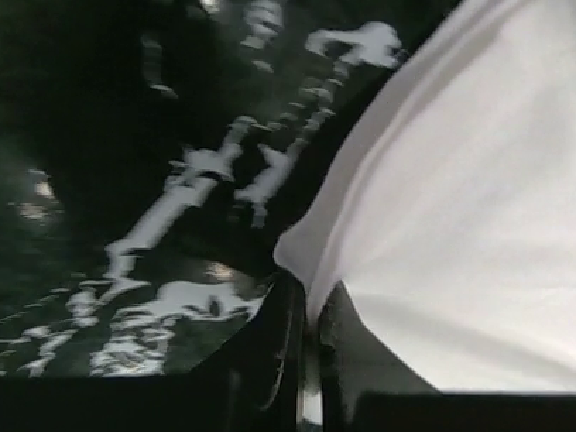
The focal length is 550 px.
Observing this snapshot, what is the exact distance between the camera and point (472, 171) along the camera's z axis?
145mm

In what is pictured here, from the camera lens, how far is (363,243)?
5.81 inches

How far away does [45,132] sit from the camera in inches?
4.36

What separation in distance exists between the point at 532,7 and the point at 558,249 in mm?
78

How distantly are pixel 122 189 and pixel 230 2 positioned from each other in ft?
0.15

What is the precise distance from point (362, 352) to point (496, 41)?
0.274ft

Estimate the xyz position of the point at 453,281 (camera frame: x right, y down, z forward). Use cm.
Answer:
(5.0, 2.0, 16.3)

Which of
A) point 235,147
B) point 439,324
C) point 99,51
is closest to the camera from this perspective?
point 99,51

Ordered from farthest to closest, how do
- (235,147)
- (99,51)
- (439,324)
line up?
(439,324) → (235,147) → (99,51)

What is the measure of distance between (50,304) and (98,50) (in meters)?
0.06

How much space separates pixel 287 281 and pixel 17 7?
8.3 centimetres

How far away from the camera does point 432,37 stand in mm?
126

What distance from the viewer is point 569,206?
6.33 inches

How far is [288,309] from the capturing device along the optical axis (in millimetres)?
120

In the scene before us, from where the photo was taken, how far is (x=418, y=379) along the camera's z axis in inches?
3.26

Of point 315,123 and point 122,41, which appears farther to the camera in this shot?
point 315,123

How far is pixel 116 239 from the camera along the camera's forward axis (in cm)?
12.9

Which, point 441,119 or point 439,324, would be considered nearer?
point 441,119

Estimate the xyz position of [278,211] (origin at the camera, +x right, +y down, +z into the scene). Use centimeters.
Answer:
(-0.2, -0.1, 13.9)

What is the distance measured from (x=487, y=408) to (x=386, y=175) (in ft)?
0.34

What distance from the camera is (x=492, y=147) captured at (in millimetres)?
143

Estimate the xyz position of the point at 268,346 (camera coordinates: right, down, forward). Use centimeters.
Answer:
(-0.3, 2.3, 9.7)
